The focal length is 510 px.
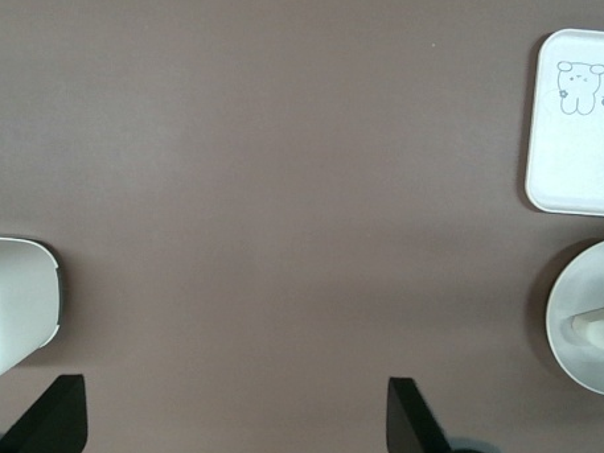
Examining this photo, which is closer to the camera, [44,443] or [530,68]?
[44,443]

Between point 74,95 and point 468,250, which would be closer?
point 74,95

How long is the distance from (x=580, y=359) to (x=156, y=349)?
0.527m

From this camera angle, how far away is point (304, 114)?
2.025ft

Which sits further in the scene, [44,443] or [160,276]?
[160,276]

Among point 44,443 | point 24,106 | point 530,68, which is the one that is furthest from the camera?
point 530,68

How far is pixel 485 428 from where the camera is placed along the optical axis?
26.35 inches

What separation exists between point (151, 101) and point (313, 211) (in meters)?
0.237

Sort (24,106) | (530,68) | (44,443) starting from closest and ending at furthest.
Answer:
(44,443)
(24,106)
(530,68)

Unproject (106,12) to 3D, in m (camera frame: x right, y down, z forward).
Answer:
(-0.233, -0.255, 0.587)

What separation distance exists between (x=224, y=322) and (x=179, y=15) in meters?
0.376

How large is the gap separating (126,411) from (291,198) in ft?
1.098

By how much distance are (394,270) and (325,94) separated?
23.1 centimetres

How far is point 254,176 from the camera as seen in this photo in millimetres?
618

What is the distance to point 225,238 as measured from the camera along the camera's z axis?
2.036 feet

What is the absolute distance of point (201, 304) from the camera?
625 millimetres

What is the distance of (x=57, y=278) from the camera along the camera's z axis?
59.9 cm

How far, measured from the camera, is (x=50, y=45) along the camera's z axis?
58.4cm

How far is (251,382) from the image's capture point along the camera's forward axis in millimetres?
638

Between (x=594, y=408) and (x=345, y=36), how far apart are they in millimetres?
566

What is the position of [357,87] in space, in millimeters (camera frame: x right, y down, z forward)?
(66, -168, 620)

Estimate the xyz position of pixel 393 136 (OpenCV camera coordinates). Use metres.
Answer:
(0.110, -0.110, 0.629)

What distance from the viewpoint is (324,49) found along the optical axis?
61.3 cm
